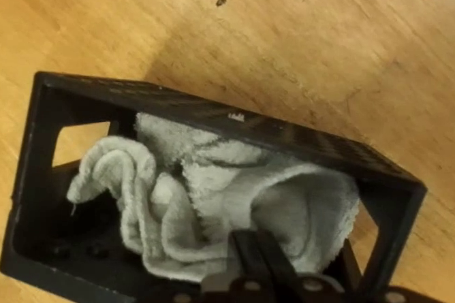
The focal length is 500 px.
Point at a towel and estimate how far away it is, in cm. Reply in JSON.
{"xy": [214, 200], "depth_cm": 20.8}
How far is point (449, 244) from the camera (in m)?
0.273
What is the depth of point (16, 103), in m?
0.324
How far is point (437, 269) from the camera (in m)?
0.277
